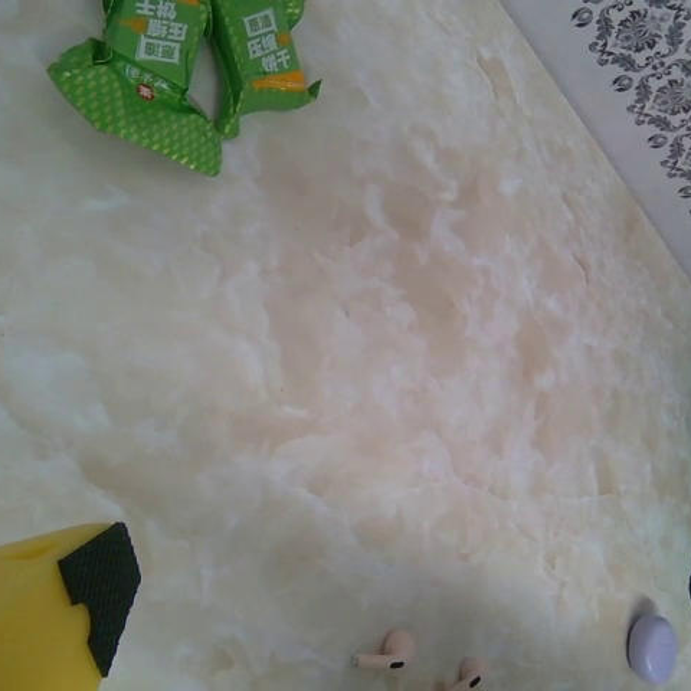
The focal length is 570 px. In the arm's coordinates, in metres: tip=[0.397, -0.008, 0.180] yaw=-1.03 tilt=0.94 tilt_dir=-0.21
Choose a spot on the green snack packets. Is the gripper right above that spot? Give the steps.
Green snack packets: at (174, 71)
Where the gripper would land: (115, 493)
Error right in the image ≈ 0.000 m
Error up in the image ≈ 0.167 m
Image right, in the arm's axes = (cos(yaw), sin(yaw)) = (cos(-1.03), sin(-1.03)) = (0.515, -0.857)
Image up, in the arm's axes = (-sin(yaw), cos(yaw)) = (0.857, 0.515)
Move = error right · image right + error up · image up = 0.000 · (0.515, -0.857) + 0.167 · (0.857, 0.515) = (0.143, 0.086) m
New position = tip + move = (0.397, -0.008) + (0.143, 0.086) = (0.540, 0.078) m
Distance to move = √(0.143² + 0.086²) = 0.167 m
Lined up (within 0.02 m)? 0.167 ≥ 0.02, so no
